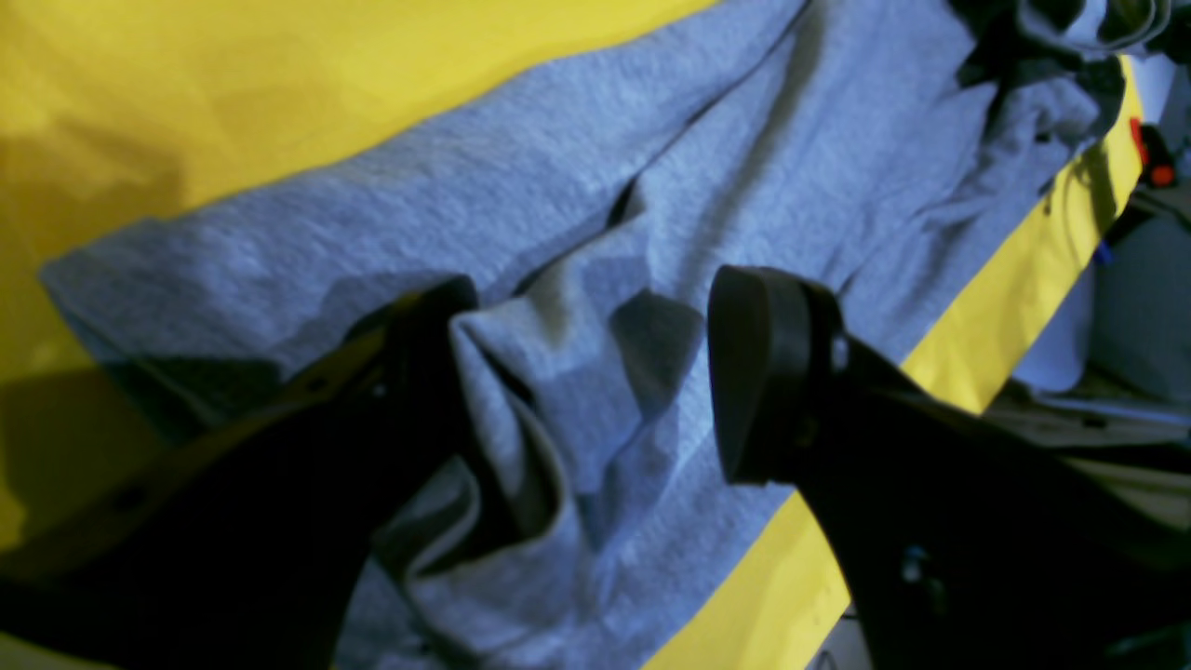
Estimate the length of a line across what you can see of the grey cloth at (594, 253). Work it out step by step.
Actual size ≈ 17.8 cm
Edge pixels: (524, 75), (722, 578)
Size in the image = sqrt((722 - 524)^2 + (578 - 75)^2) = 541 px
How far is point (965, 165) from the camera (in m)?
0.260
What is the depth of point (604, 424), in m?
0.127
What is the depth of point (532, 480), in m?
0.111
